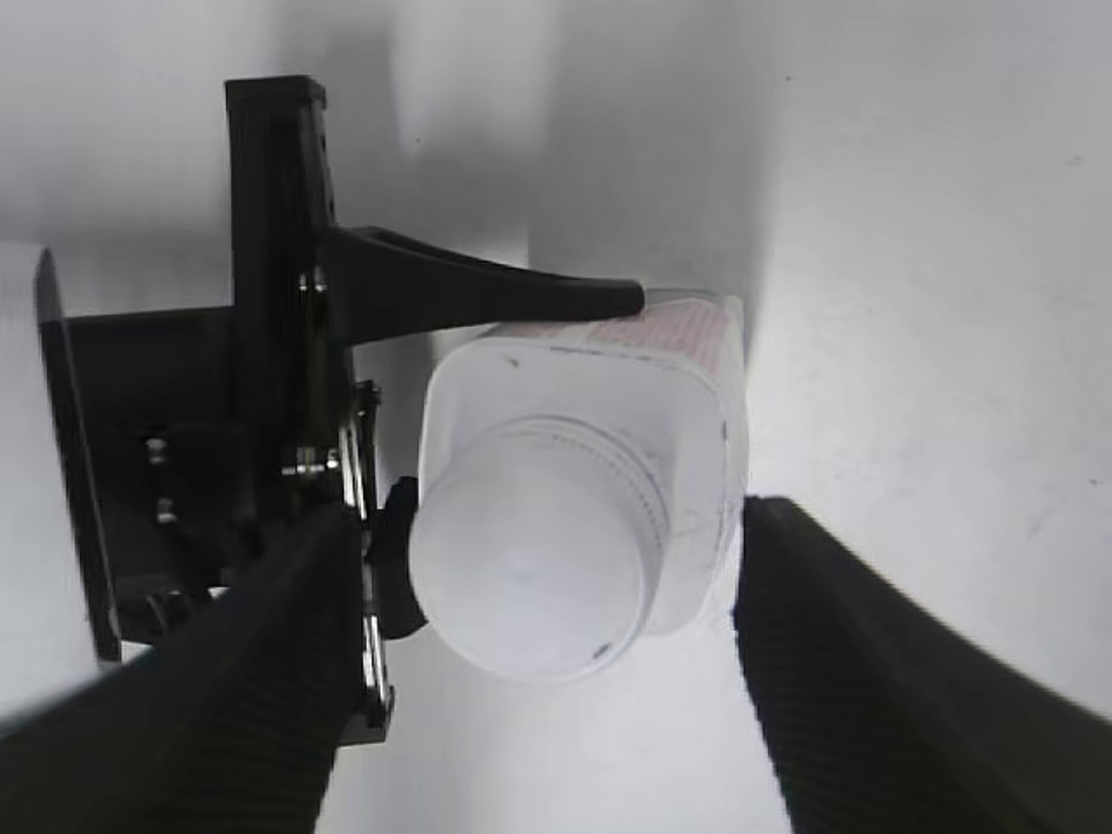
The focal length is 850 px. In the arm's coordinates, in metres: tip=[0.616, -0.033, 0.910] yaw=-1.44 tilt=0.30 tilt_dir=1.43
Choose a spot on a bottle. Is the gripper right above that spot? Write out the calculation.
Bottle: pixel (584, 447)
Going straight down, the gripper lands at: (563, 542)
Error right in the picture ~ -0.001 m
Error up in the picture ~ 0.008 m
Picture right, in the arm's axes = (cos(yaw), sin(yaw)) = (cos(-1.44), sin(-1.44)) = (0.130, -0.991)
Picture up, in the arm's axes = (-sin(yaw), cos(yaw)) = (0.991, 0.130)
Move = error right * picture right + error up * picture up = -0.001 * (0.130, -0.991) + 0.008 * (0.991, 0.130) = (0.008, 0.002) m
Target = tip + move = (0.616, -0.033) + (0.008, 0.002) = (0.624, -0.031) m
Length of the move = sqrt(0.008**2 + 0.002**2) = 0.008 m
Lined up (within 0.02 m)? 0.008 < 0.02, so yes
